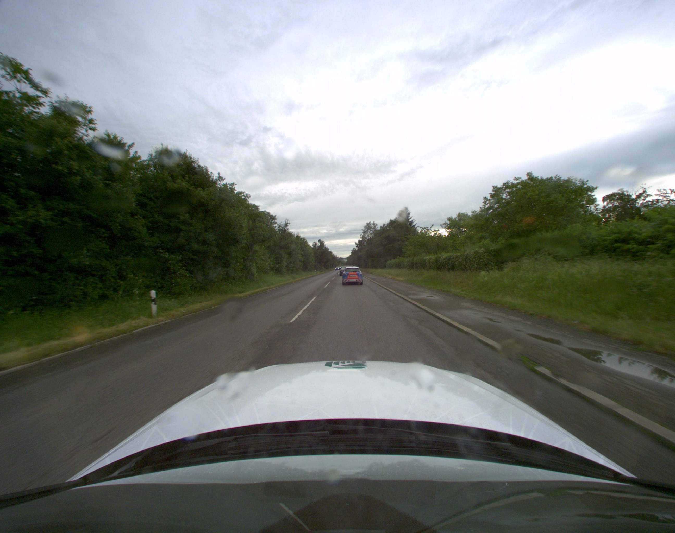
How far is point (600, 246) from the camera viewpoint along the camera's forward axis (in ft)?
36.6

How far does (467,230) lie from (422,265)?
424 inches

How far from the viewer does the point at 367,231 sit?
77278mm

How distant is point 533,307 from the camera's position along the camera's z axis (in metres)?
7.12

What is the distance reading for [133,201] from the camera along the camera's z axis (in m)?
10.3

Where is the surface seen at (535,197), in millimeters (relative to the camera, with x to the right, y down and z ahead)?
(14300, -4952, 18686)

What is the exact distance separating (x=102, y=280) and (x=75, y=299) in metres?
1.09

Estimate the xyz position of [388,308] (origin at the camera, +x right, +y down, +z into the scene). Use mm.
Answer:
(1702, 1568, 9267)

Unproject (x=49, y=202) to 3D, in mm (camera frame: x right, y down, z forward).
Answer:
(-9833, -2066, 8469)

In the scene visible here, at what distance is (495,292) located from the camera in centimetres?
1154

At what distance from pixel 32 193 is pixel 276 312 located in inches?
325

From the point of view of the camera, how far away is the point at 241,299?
13.9 m

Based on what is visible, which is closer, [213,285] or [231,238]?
[231,238]

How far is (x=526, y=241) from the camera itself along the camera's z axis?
1709 cm

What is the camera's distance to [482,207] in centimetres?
2404

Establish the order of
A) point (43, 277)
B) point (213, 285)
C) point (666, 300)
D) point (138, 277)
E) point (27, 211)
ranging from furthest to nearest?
point (213, 285), point (138, 277), point (43, 277), point (27, 211), point (666, 300)

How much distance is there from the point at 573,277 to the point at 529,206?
46.8ft

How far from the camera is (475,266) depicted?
1733 cm

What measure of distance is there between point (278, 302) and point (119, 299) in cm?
716

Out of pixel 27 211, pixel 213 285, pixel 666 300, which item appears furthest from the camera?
pixel 213 285

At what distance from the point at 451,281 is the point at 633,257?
9090 mm

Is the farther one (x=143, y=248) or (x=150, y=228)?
(x=150, y=228)

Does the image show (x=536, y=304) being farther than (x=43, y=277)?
No
